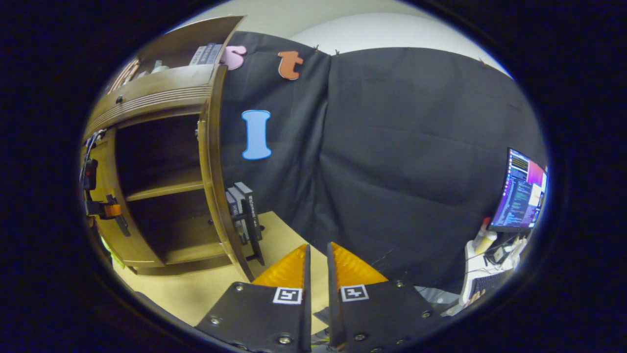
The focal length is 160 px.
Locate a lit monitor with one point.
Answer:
[519,191]

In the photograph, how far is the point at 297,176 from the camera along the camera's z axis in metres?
0.981

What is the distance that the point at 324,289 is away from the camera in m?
0.364

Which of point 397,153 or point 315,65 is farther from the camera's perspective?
point 315,65

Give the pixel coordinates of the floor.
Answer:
[205, 284]

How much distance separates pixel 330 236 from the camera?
1.079 meters

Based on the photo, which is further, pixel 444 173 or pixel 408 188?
pixel 408 188

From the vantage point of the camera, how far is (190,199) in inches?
22.00

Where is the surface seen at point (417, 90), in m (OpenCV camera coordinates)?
(0.485, -0.474, 0.499)

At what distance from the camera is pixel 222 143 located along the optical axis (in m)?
0.658

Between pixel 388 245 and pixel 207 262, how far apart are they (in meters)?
0.846

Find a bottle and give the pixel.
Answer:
(485, 241)

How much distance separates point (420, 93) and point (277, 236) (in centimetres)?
100.2

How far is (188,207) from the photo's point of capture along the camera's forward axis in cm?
55.5

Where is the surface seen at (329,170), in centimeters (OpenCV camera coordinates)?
(9.9, -6.6, 97.2)

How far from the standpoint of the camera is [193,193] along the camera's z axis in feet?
1.860

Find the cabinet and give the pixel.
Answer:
[161, 93]

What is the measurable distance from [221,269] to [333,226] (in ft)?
2.658

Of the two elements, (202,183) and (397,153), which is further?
(397,153)

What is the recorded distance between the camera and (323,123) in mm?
978

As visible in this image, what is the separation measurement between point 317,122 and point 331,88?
11.86 inches
